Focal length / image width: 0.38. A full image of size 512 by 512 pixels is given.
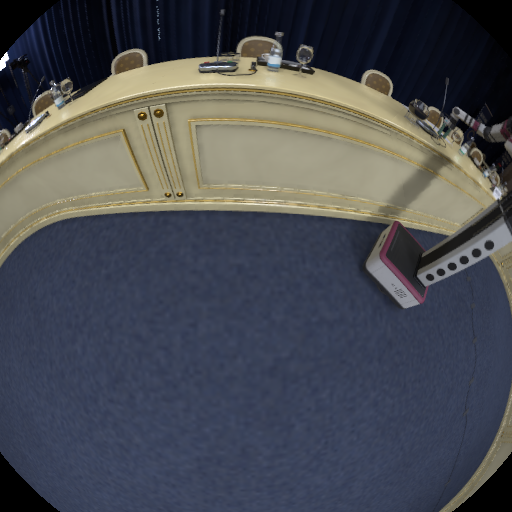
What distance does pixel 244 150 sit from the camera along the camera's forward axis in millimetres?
769

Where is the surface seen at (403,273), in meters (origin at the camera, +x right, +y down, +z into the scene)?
(0.798, 0.095, 0.839)

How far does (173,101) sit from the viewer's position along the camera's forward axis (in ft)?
1.66

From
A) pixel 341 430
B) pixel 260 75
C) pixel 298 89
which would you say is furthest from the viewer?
pixel 341 430

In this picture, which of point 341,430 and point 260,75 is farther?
point 341,430

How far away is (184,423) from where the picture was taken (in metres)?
0.65

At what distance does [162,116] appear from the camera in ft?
1.80

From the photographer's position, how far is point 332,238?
1.16 meters

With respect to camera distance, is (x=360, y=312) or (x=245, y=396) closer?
(x=245, y=396)

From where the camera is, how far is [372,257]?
964mm

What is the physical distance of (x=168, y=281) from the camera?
3.084ft

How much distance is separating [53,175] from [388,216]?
7.543 feet

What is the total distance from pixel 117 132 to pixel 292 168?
0.83 metres

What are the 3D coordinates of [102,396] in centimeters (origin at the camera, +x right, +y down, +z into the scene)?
(-83.5, 76.4, 61.9)

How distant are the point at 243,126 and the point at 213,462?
1.57m

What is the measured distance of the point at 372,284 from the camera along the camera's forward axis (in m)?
1.06

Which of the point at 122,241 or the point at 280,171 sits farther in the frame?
the point at 122,241

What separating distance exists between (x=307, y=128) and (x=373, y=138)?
0.33 meters

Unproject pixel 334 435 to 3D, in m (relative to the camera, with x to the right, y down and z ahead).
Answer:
(0.428, 0.978, 0.673)

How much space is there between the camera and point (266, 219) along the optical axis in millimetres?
1156

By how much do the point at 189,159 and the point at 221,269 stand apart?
0.57 m

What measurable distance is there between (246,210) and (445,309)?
1821 mm

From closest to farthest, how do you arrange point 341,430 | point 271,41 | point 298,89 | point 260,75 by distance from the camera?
1. point 298,89
2. point 260,75
3. point 341,430
4. point 271,41
